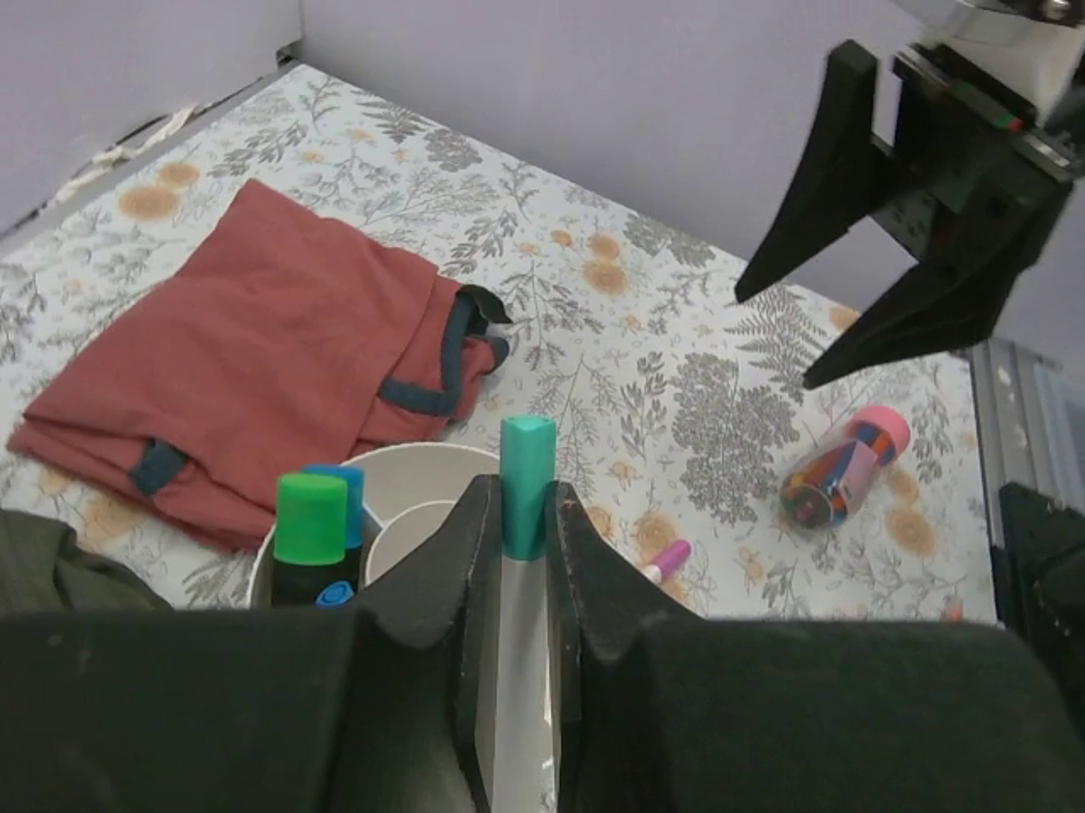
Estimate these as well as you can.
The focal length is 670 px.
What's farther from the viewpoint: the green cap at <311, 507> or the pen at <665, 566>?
Probably the pen.
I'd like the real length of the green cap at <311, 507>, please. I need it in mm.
It's about 37 mm long.
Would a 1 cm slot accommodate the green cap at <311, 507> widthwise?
No
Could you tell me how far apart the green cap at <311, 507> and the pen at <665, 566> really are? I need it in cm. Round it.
Best guess: 23 cm.
